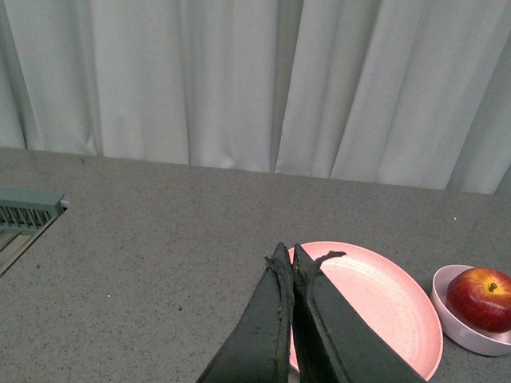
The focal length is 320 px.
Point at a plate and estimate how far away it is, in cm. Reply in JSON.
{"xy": [384, 294], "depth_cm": 44.4}
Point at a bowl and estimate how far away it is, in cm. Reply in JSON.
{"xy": [485, 343], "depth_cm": 36.5}
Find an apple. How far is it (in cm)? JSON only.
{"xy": [477, 298], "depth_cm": 38.3}
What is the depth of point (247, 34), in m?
0.578
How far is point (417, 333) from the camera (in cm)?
39.2
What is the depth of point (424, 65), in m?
0.589
